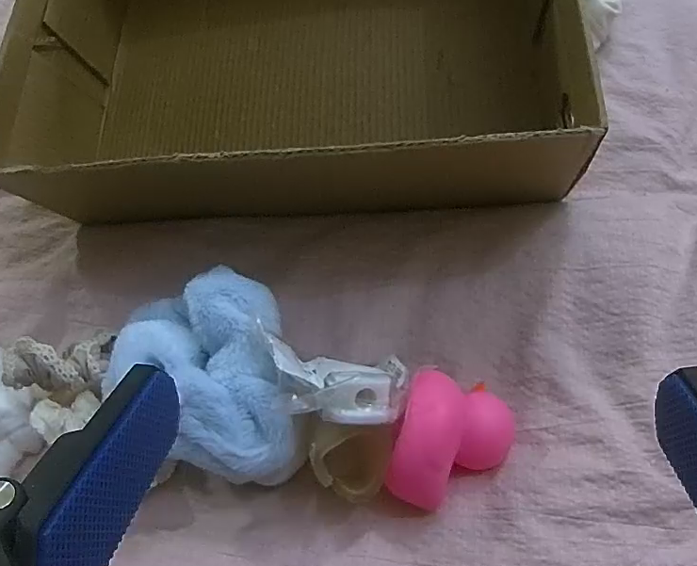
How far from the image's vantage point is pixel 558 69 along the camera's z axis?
24.0 centimetres

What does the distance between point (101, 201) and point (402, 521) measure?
0.201 metres

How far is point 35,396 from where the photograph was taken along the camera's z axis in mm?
240

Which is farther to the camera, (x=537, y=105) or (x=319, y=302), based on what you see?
(x=537, y=105)

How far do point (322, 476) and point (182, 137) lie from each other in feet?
0.708

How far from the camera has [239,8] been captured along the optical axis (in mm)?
336

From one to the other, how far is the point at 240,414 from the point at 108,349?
8.3cm

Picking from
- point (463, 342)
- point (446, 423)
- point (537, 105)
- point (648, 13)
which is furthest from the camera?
point (648, 13)

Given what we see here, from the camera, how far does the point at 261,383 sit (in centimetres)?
19.6

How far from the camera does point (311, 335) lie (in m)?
0.254

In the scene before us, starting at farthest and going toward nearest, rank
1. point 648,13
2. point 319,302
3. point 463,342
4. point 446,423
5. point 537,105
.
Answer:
1. point 648,13
2. point 537,105
3. point 319,302
4. point 463,342
5. point 446,423

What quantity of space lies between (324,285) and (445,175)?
77mm

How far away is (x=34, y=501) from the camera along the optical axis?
7.2cm

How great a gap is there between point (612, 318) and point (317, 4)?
250 mm

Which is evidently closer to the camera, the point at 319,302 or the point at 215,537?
the point at 215,537

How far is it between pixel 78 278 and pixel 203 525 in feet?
0.500

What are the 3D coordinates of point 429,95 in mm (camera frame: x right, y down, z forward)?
(43, -101, 301)

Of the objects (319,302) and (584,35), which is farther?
(319,302)

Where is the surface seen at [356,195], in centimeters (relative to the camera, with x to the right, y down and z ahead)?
(0.3, -3.8, 25.4)

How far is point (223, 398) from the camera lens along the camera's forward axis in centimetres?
19.4

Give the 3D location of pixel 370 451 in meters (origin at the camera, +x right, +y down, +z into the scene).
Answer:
(0.007, 0.060, 0.200)

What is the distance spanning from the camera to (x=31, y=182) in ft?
0.799

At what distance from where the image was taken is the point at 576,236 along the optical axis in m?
0.243
